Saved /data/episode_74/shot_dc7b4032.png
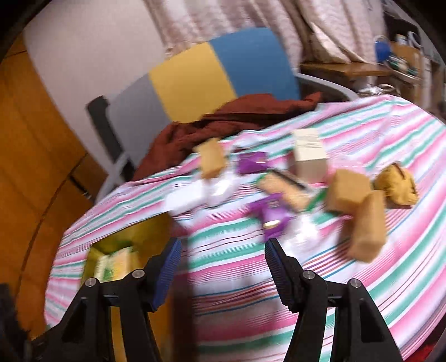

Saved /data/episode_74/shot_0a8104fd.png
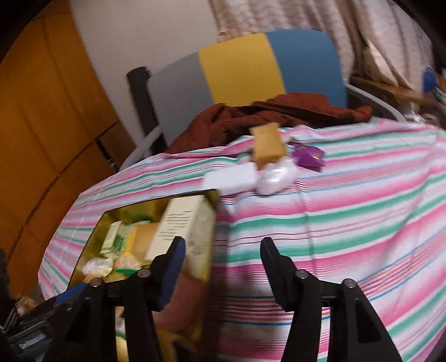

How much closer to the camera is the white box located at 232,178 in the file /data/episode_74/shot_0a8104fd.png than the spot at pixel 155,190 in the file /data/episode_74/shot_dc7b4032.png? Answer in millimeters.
145 millimetres

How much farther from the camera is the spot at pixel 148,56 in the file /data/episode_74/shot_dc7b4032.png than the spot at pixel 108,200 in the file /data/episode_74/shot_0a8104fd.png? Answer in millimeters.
314 millimetres

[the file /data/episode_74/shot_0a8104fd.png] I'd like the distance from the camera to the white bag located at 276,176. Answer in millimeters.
229 millimetres

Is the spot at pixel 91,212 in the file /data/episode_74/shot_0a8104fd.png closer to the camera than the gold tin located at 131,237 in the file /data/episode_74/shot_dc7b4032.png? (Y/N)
N

